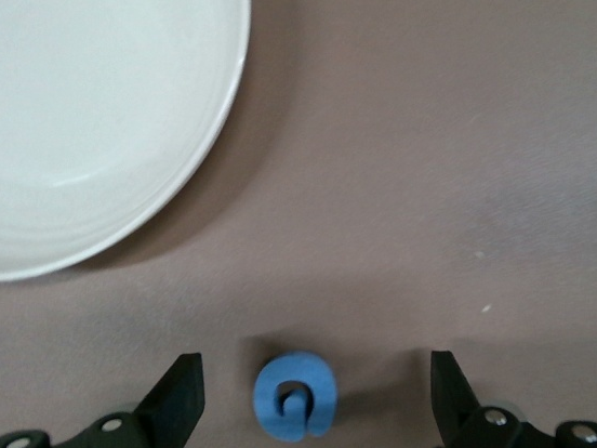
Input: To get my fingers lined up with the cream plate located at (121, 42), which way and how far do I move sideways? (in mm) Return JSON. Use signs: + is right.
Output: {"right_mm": -87}
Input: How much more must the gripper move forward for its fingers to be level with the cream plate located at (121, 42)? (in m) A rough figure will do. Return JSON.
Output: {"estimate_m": 0.04}
